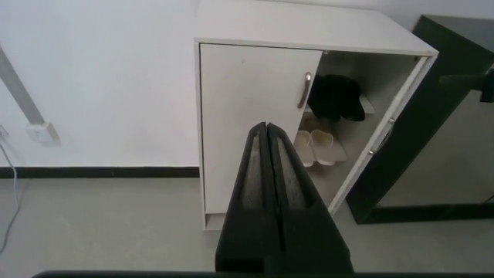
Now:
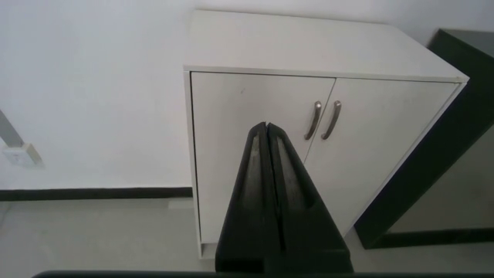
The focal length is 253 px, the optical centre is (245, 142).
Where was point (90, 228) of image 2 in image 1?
[103, 202]
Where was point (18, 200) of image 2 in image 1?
[37, 177]
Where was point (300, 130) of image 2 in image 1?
[293, 99]
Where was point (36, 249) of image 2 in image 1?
[55, 220]
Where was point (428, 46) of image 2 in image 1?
[412, 31]
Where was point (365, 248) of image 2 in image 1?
[357, 223]
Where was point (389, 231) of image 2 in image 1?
[379, 205]
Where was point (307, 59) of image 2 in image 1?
[298, 35]
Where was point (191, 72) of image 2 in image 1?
[200, 43]
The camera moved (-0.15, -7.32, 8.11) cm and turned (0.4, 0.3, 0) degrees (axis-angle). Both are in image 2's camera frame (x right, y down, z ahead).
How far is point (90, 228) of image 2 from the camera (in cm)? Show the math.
Same point in image 1: (103, 202)
Lens distortion: small
Without the rotation = (103, 202) rotated by (-0.4, -0.3, 0) degrees = (101, 204)
Parallax in y = 204 − 228 = -24 px
Pixels from centre = 204 − 142 = 62 px
Depth = (focal length × move down − pixels from centre × move ahead) / parallax = (253 × (-7.32) − 62 × 8.11) / (-24) = (-1851.96 − 502.82) / (-24) = -2354.78 / (-24) = 98.1 cm
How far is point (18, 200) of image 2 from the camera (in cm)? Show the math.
Same point in image 1: (37, 177)
Lens distortion: small
Without the rotation = (37, 177) rotated by (-0.4, -0.3, 0) degrees = (35, 179)
Parallax in y = 179 − 200 = -21 px
Pixels from centre = 179 − 142 = 37 px
Depth = (focal length × move down − pixels from centre × move ahead) / parallax = (253 × (-7.32) − 37 × 8.11) / (-21) = (-1851.96 − 300.07) / (-21) = -2152.03 / (-21) = 102.5 cm
